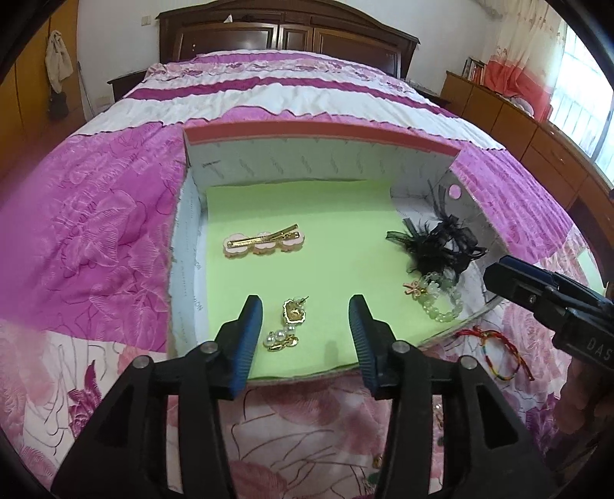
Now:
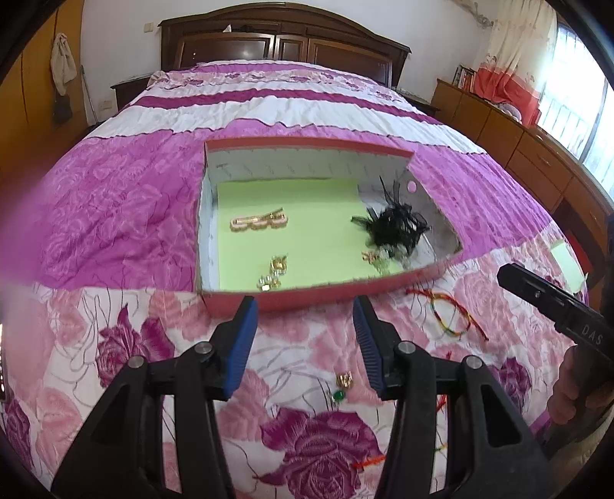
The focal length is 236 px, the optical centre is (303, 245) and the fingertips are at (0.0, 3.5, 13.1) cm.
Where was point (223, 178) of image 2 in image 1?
[214, 181]
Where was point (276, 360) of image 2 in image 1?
[295, 450]
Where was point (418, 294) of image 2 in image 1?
[468, 334]
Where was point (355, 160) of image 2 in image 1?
[390, 156]
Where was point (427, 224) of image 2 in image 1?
[478, 242]
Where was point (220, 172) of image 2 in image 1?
[208, 173]
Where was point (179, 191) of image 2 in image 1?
[159, 199]
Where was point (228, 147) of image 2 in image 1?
[218, 137]
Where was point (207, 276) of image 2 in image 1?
[192, 326]
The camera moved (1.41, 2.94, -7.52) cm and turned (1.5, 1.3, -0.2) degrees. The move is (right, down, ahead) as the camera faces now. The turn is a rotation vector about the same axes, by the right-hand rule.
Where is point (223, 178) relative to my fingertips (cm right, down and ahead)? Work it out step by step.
In image 1: (214, 181)
Lens distortion: small
Corrected for the turn = (214, 181) rotated by (-1.5, -1.3, 0.2) degrees = (209, 187)
Disparity in x = 209 - 223 = -14 px
Pixels from centre = 209 - 303 = -94 px
Depth = (focal length * move right - pixels from centre * move ahead) / disparity = (236 * 1.41 - (-94) * (-7.52)) / (-14) = (332.76 - 706.88) / (-14) = -374.12 / (-14) = 26.7 cm
Right of the camera ~ -9.6 cm
Down from the camera ~ -8.1 cm
Offset = (right, down, depth) - fingertips = (-9.6, -8.1, 26.7) - (0.0, 3.5, 13.1) = (-9.6, -11.6, 13.6) cm
Between the fingers? no
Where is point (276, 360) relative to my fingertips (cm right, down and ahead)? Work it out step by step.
In image 1: (295, 450)
Lens distortion: too large to triangulate
Depth by eye ~ 17.0 cm
Right of the camera ~ -2.1 cm
Down from the camera ~ 9.1 cm
Offset = (right, down, depth) - fingertips = (-2.1, 9.1, 17.0) - (0.0, 3.5, 13.1) = (-2.1, 5.6, 3.9) cm
Between the fingers? no
